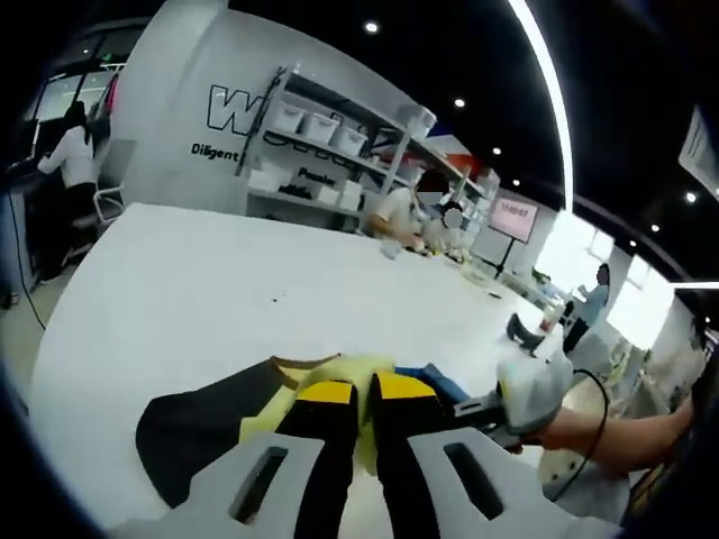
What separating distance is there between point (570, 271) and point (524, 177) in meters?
2.34

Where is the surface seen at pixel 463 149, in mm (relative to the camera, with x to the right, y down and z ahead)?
(1954, -2375, 4015)

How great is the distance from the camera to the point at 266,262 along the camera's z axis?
0.61 meters

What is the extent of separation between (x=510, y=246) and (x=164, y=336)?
253.3cm

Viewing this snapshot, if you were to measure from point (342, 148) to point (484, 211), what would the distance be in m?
3.72

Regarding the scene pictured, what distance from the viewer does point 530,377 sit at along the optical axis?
0.16 metres

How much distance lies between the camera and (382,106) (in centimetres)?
263.9

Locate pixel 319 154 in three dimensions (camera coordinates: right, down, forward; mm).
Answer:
(-544, -1382, 2591)

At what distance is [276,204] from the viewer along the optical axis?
2461 mm

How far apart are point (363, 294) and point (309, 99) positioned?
2526mm

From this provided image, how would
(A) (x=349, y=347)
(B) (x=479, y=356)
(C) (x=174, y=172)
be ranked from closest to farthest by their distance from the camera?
(A) (x=349, y=347) → (B) (x=479, y=356) → (C) (x=174, y=172)

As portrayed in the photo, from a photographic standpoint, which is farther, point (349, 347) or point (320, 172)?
point (320, 172)

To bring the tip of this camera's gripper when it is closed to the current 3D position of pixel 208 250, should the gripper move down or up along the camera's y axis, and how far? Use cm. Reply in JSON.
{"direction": "up", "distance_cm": 9.9}

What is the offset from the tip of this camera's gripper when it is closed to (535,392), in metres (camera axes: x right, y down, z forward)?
(0.155, 0.059, 0.027)

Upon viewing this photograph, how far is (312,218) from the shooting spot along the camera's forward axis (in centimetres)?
284.4

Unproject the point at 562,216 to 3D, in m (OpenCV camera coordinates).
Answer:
(4.576, -1.239, 4.011)

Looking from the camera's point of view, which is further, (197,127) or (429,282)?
(197,127)

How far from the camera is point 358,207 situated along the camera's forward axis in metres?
2.77

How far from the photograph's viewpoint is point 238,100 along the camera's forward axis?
1691 mm

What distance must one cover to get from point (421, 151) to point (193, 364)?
3291mm

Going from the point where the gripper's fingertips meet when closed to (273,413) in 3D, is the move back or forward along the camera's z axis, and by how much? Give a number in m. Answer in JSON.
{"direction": "forward", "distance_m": 0.113}

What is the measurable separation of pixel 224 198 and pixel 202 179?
0.14 m

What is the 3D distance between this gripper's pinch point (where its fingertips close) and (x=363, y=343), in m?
0.34

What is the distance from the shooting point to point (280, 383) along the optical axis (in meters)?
0.29

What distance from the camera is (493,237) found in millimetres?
4580

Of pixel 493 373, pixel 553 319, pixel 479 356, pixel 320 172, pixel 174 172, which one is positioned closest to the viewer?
pixel 493 373

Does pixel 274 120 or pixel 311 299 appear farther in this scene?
pixel 274 120
